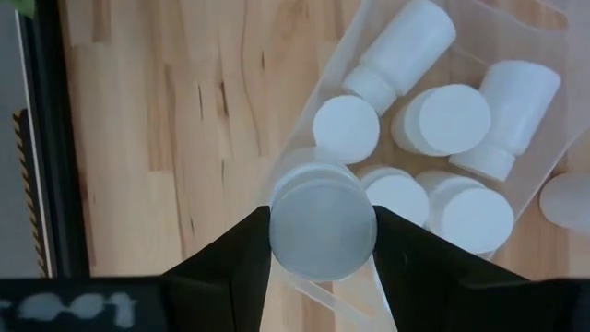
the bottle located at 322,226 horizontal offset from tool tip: left: 0.2 centimetres
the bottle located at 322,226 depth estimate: 9.7 centimetres
